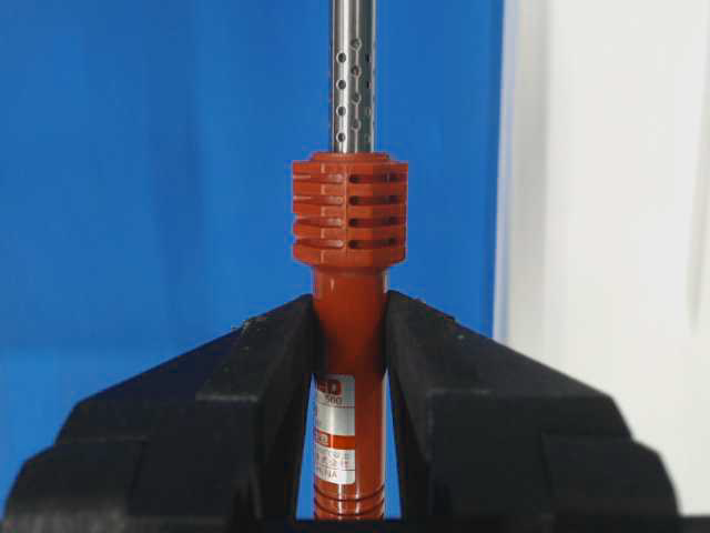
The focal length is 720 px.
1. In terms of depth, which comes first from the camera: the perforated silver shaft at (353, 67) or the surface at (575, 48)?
perforated silver shaft at (353, 67)
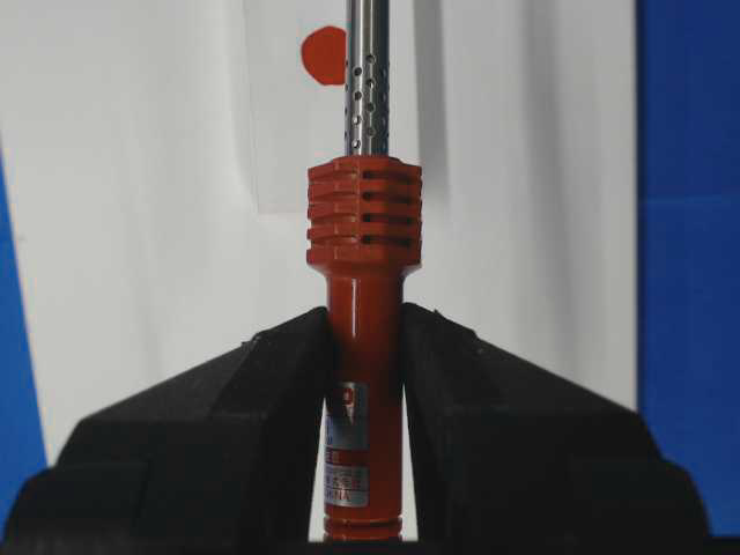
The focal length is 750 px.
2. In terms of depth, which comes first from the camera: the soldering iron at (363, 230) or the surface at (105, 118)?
soldering iron at (363, 230)
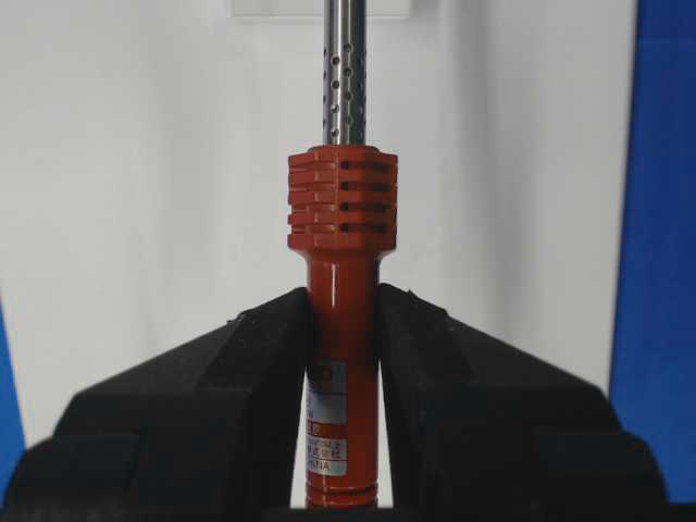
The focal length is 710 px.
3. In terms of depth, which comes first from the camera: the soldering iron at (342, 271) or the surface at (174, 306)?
soldering iron at (342, 271)
